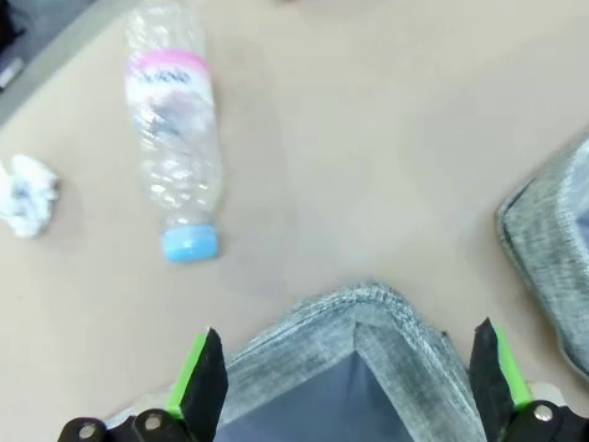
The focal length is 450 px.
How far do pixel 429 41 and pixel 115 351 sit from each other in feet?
0.989

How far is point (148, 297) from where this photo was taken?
29.3 cm

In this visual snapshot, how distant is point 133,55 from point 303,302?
0.189 m

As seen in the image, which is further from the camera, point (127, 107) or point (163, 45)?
point (127, 107)

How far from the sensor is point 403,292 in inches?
10.11

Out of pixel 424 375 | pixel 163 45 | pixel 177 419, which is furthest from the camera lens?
pixel 163 45

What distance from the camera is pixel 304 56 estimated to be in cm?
28.7

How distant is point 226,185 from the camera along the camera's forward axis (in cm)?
29.0

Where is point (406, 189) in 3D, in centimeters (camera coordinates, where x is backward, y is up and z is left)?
(-26.3, 1.9, -6.7)

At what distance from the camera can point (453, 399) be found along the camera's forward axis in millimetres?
177

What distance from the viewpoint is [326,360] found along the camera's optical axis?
25.3 cm

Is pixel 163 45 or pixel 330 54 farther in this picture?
pixel 330 54

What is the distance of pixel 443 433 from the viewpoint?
0.232m

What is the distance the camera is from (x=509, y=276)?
9.59 inches

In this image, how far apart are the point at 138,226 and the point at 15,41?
1770 mm

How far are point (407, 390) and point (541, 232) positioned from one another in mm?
118

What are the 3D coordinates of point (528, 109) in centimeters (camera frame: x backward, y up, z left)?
(-25.1, 7.0, -14.6)

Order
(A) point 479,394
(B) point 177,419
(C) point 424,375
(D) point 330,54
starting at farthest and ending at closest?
1. (D) point 330,54
2. (C) point 424,375
3. (A) point 479,394
4. (B) point 177,419

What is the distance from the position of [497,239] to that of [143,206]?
23.2 centimetres

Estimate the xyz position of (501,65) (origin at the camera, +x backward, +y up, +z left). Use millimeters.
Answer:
(-257, 101, -132)

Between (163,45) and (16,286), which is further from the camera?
(16,286)

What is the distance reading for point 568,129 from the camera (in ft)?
0.798

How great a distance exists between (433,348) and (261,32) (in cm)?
23.5
